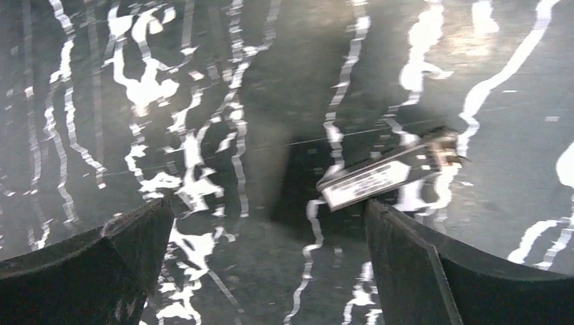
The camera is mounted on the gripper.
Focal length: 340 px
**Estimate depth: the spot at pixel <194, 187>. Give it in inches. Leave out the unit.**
6.6

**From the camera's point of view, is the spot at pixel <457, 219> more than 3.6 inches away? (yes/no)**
yes

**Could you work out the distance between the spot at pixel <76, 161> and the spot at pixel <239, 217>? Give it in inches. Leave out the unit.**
3.7

